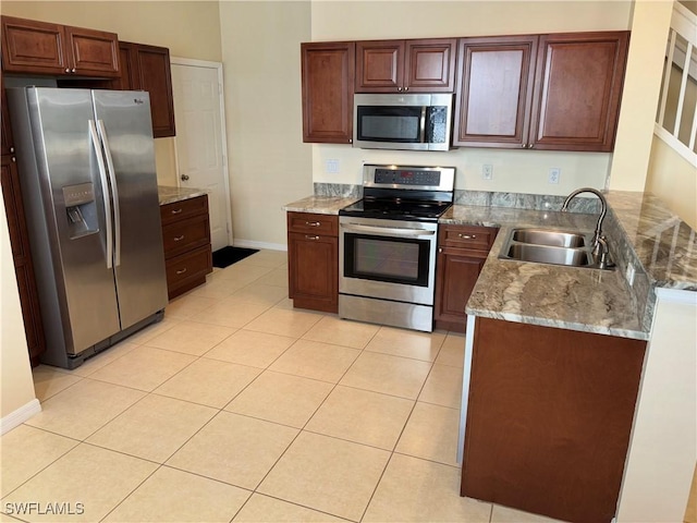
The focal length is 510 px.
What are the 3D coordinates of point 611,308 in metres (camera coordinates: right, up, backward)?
(1.01, -0.18, -1.95)

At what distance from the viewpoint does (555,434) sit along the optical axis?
77.8 inches

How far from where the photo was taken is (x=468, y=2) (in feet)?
11.9

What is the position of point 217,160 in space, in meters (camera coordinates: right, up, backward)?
(-1.50, 1.15, -5.78)

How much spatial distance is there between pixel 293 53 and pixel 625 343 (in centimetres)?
458

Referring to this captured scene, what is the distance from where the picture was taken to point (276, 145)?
224 inches

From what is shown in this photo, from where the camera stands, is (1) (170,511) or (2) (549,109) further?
(2) (549,109)

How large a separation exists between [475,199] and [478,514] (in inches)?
98.1

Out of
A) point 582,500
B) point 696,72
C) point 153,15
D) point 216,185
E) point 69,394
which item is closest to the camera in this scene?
point 582,500

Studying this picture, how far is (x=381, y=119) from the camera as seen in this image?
12.6 feet

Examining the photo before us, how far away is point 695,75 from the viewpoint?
3641 mm

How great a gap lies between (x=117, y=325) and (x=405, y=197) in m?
2.36

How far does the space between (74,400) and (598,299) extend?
9.20 feet

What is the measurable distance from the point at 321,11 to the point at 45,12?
2.01m

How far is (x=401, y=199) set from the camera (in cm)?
412

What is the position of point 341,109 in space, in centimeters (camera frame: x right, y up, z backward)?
(-5, 118, -394)

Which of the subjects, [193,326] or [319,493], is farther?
[193,326]

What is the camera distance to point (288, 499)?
218cm

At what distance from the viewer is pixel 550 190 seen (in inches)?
150

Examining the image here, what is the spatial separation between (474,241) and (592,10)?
5.66 ft

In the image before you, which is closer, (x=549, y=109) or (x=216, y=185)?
(x=549, y=109)

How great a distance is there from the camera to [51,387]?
120 inches

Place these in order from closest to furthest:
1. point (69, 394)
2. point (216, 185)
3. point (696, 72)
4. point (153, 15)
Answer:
point (69, 394) → point (696, 72) → point (153, 15) → point (216, 185)
